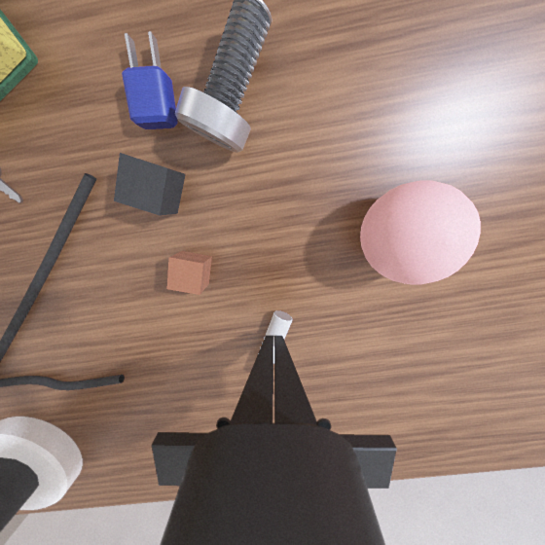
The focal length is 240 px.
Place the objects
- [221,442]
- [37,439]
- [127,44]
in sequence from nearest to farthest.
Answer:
1. [221,442]
2. [127,44]
3. [37,439]

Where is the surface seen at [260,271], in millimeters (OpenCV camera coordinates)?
(-9, -1, 172)

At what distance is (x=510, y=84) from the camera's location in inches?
5.42

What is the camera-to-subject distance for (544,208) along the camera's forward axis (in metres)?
0.16

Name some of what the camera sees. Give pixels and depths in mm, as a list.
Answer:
- ball (420, 232): 109 mm
- plug (149, 90): 128 mm
- bolt (228, 79): 117 mm
- cube (148, 186): 132 mm
- block (189, 272): 151 mm

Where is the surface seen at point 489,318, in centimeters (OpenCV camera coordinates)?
(16.3, 3.5, 17.9)

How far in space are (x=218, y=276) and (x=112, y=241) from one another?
0.256 feet

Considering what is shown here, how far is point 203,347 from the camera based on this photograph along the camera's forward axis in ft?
0.62

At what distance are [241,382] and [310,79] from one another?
21.9cm

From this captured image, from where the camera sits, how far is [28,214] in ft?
0.54

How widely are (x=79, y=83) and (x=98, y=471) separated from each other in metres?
0.32

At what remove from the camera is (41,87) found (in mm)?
143

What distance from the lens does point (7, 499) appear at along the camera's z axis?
184 millimetres

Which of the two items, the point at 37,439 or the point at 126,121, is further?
the point at 37,439

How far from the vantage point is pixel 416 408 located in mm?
203

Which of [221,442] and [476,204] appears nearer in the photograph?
[221,442]

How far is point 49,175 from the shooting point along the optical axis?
0.514 ft
